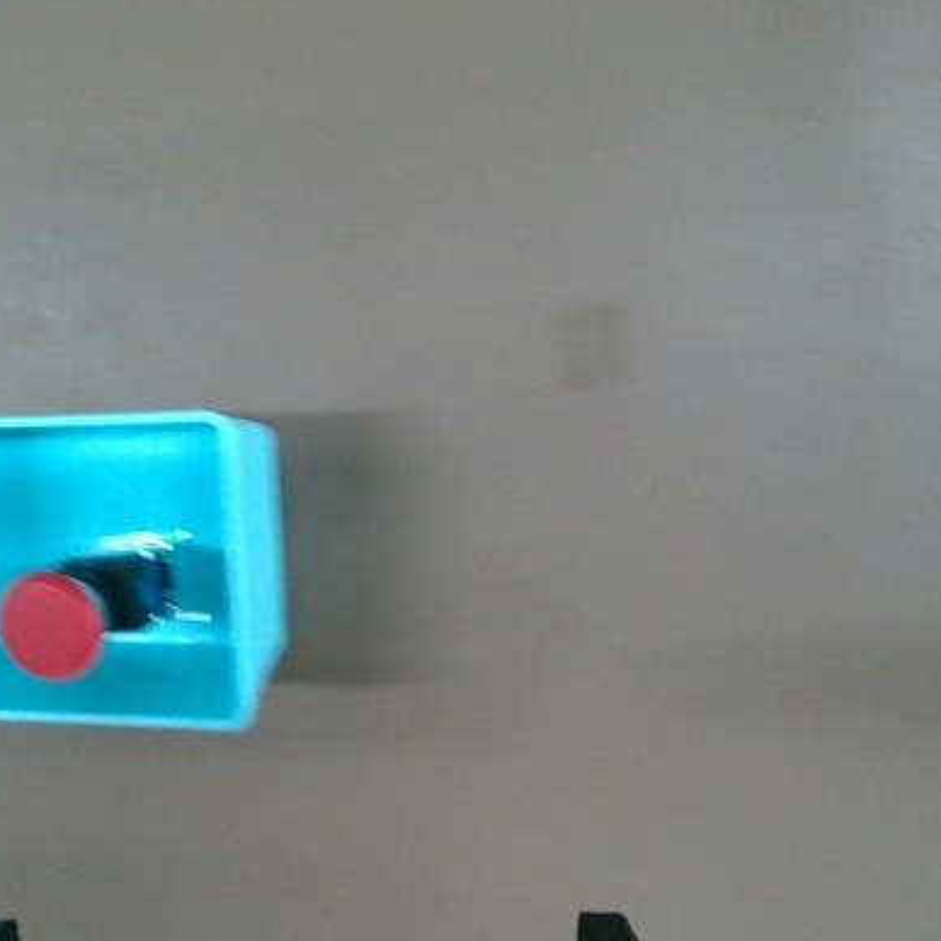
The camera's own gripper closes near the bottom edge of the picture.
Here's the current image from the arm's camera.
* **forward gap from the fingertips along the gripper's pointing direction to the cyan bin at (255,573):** 18 cm.
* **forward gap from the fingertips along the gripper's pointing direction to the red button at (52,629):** 16 cm.
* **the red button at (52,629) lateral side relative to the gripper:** Left.
